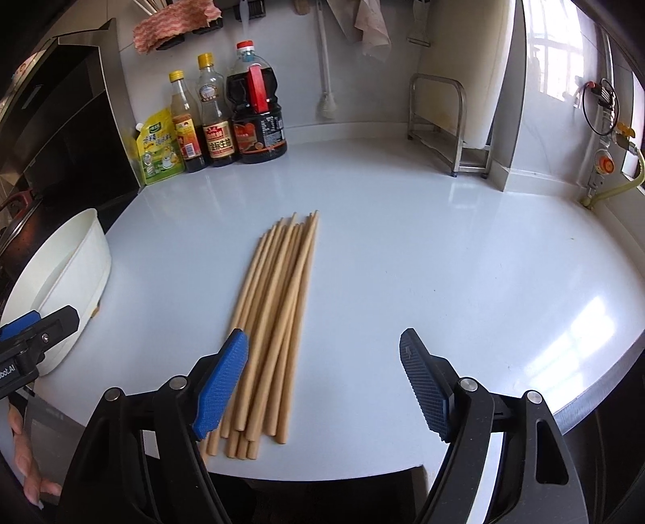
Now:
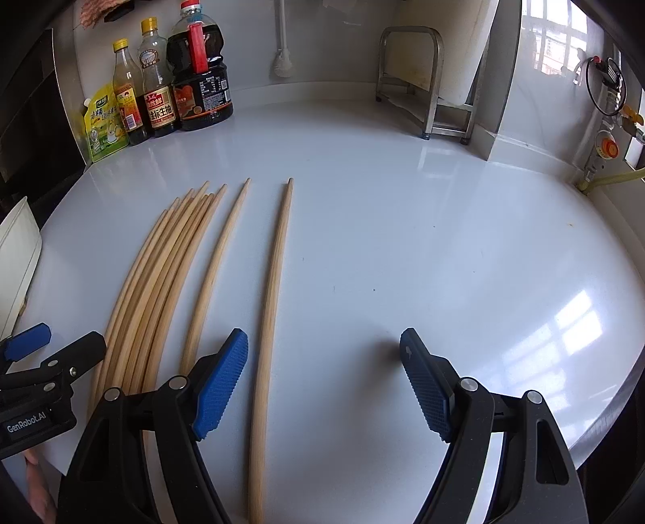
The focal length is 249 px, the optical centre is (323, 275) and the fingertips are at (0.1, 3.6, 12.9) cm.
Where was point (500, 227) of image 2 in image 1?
[513, 245]
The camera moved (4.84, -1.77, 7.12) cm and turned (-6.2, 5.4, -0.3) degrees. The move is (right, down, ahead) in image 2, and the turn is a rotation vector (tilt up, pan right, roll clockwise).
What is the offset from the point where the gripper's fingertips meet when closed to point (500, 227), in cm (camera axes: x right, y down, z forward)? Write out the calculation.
In image 1: (513, 245)
Lens distortion: too large to triangulate
Depth: about 17.8 cm
Right of the camera: about 15.7 cm
Down from the camera: about -4.3 cm
Offset = (right, down, depth) - fingertips = (15.7, -4.3, 17.8) - (0.1, 3.6, 12.9) = (15.6, -7.9, 4.9) cm
Would the fingertips close on that exact spot? no
